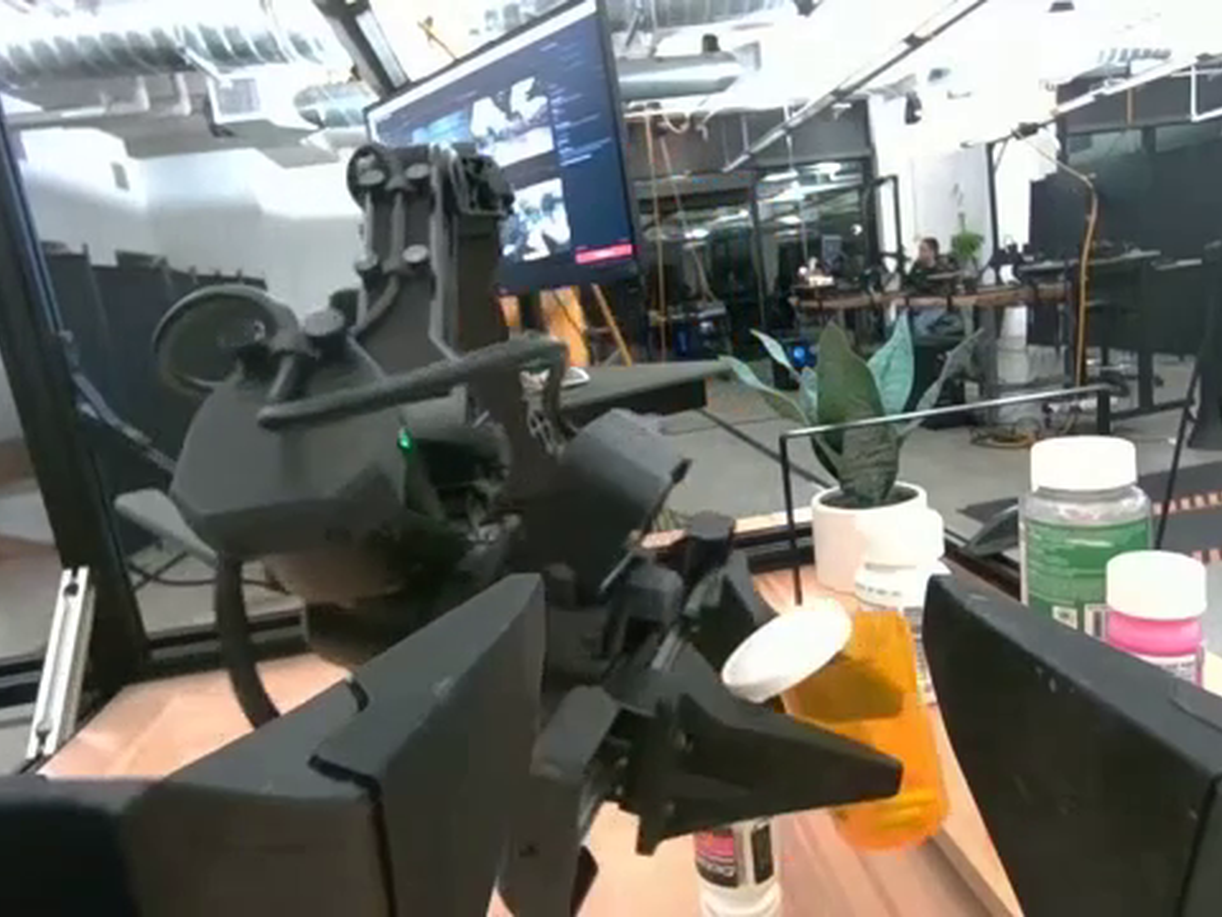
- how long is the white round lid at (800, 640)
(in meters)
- about 0.04 m
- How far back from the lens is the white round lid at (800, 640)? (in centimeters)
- about 26 cm
